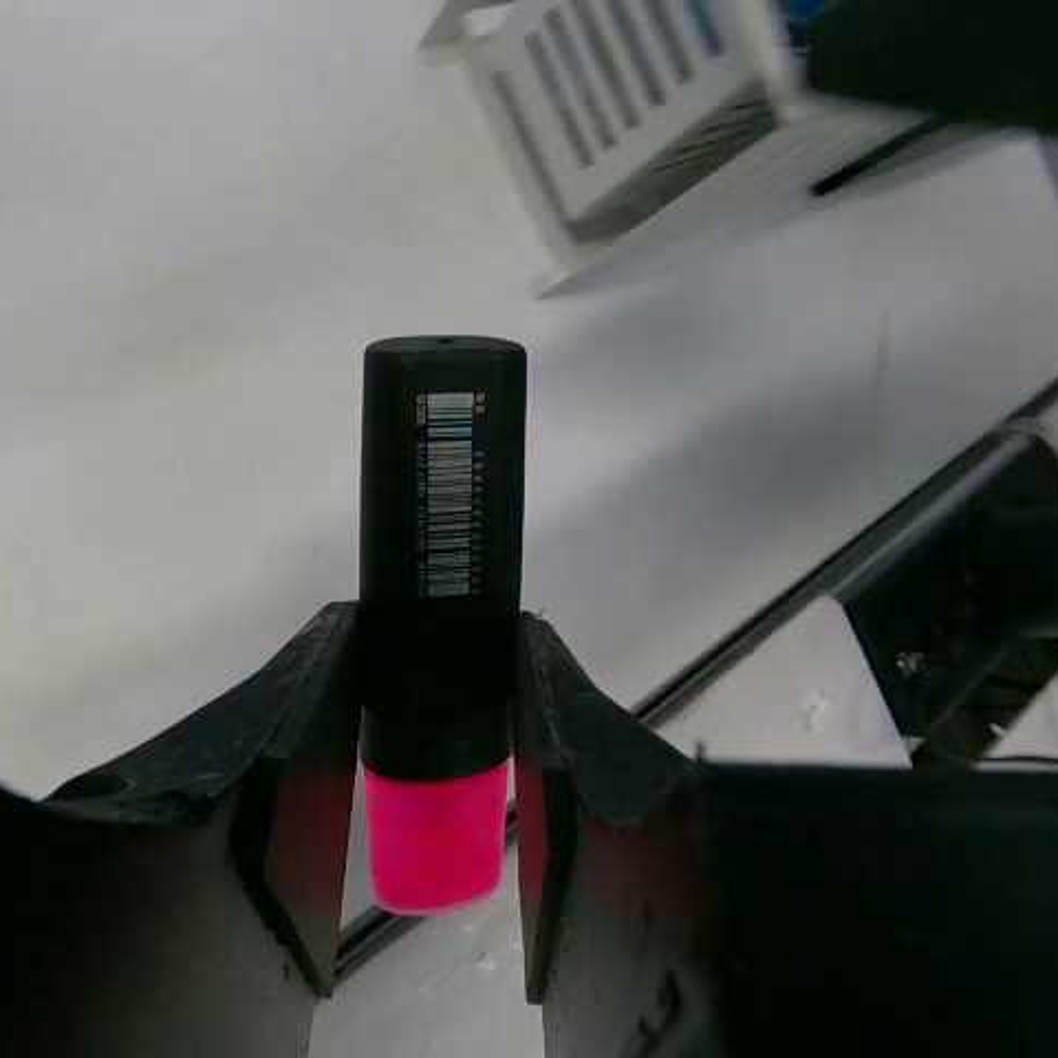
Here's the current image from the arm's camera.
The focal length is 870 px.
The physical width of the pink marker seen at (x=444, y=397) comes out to 1 in.
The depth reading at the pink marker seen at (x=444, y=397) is 5 in.
